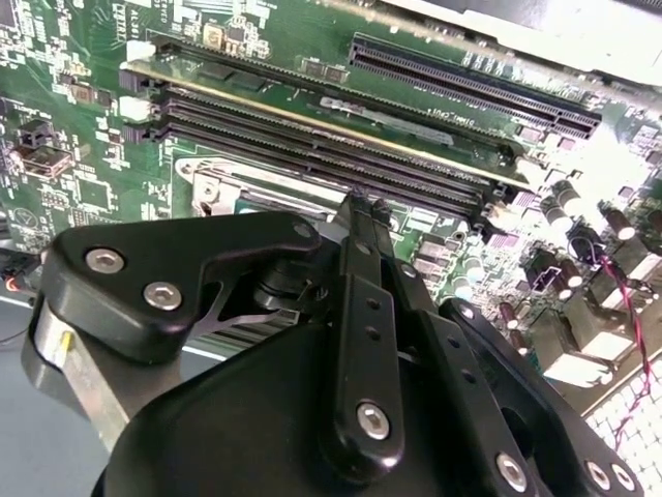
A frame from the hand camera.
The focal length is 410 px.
Seen from the camera, the spot at pixel (x=136, y=57) lies at a depth of 13.5 cm.
The distance from the camera to the spot at pixel (x=334, y=331) is 8.2 cm.
The spot at pixel (x=589, y=389) sits deeper in the scene than the spot at pixel (x=273, y=372), by 12.2 cm.
The depth of the spot at pixel (x=478, y=391) is 7.8 cm.
The distance from the camera to the spot at pixel (x=508, y=289) exceeds that to the spot at pixel (x=293, y=235) by 9.2 cm.
Taking depth into account, the spot at pixel (x=136, y=57) and the spot at pixel (x=508, y=289) are 18.5 cm apart.
